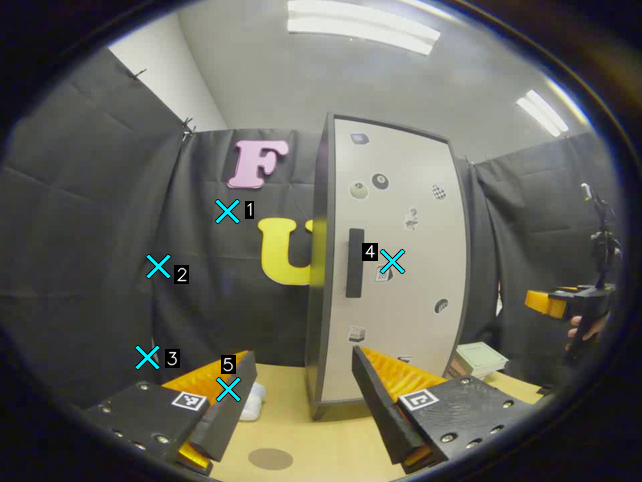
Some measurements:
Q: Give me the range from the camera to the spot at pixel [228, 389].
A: Around 8.3 centimetres
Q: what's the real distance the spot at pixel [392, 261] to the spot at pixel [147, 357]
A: Around 107.6 centimetres
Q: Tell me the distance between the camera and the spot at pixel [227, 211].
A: Around 89.2 centimetres
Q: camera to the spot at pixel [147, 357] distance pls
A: Around 57.3 centimetres
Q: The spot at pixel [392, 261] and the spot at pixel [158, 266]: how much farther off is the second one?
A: Around 31.1 centimetres
